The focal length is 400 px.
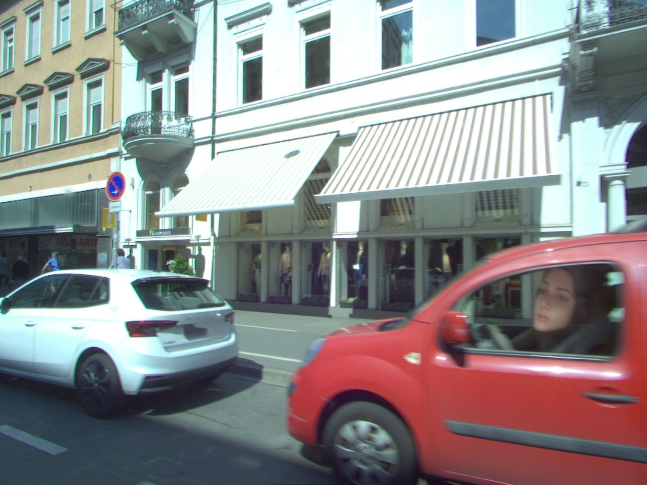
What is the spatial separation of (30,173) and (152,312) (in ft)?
65.6

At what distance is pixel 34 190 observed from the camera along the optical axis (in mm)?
18239

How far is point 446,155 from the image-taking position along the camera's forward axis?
8.21 metres

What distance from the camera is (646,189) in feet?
27.8

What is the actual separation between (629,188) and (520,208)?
2052 millimetres

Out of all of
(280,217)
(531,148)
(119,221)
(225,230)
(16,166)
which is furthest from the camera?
(16,166)

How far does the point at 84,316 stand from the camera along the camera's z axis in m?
4.11

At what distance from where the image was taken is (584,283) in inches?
131

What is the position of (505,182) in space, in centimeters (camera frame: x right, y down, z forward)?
(307, -98, 683)

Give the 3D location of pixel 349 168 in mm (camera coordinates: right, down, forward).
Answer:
(579, -1615, 9086)

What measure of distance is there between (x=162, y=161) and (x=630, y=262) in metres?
14.5

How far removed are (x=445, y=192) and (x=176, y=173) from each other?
10298 mm

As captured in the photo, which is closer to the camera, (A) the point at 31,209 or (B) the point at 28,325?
(B) the point at 28,325

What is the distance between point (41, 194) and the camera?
17946 mm

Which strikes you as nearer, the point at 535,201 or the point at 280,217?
the point at 535,201

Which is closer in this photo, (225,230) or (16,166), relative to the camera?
(225,230)

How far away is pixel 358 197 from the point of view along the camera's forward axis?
8.08 m

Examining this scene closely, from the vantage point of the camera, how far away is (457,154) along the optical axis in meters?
8.10

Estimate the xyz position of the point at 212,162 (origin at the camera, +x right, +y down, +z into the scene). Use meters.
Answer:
(-3.56, -2.45, 12.61)

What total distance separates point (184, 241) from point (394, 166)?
925 cm

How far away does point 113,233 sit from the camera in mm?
15604

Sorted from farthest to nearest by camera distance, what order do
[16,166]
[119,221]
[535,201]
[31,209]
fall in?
[16,166] > [31,209] > [119,221] > [535,201]

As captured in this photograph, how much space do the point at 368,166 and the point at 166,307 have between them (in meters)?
5.93
